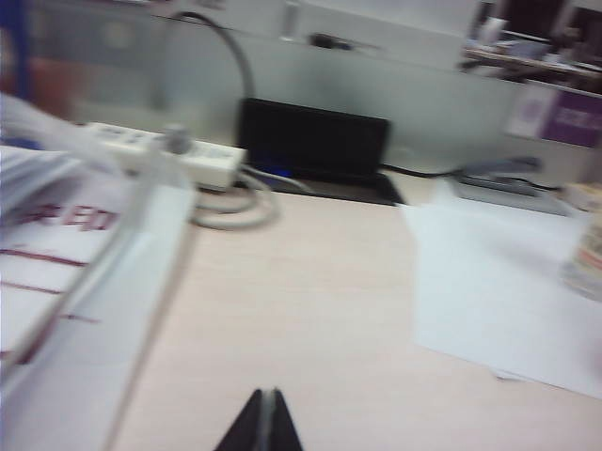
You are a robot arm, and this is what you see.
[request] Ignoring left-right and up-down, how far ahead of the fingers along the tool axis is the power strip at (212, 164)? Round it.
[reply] About 0.40 metres, forward only.
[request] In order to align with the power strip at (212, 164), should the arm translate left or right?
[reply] That's left.
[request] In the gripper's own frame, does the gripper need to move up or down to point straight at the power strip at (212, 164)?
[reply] Go down.
